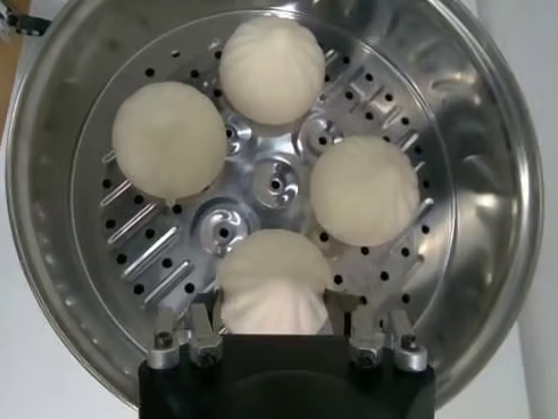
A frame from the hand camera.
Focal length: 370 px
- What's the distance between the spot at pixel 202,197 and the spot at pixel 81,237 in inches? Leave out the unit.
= 3.3
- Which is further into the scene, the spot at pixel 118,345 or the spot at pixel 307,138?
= spot at pixel 307,138
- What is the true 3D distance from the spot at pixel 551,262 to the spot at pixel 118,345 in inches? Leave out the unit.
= 17.5
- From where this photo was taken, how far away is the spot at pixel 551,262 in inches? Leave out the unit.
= 16.6
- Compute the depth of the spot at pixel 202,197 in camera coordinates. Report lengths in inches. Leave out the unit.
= 10.3
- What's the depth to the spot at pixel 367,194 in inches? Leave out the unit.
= 9.8
